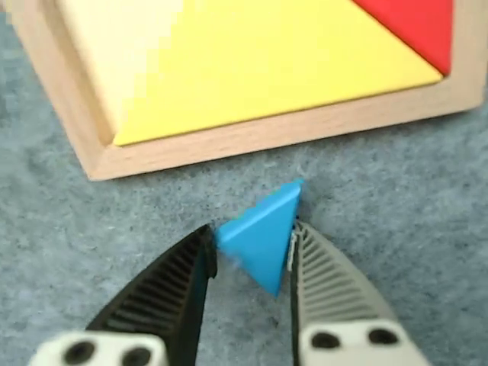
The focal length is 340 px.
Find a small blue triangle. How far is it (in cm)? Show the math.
Pixel: (255, 239)
Edges: (226, 223), (290, 237)
Size in pixels = √((290 - 226)² + (237 - 223)²) = 66 px
Real size ≈ 2.3 cm
Depth = focal length × real size / size in pixels = 340 × 2.3 / 66 = 11.8 cm
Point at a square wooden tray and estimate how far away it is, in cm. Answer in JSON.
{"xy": [36, 19], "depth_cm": 8.9}
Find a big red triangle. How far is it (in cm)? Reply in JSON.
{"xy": [421, 23], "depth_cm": 8.7}
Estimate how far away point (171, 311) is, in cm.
8.7
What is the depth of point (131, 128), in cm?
10.3
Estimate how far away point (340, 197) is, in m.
0.121
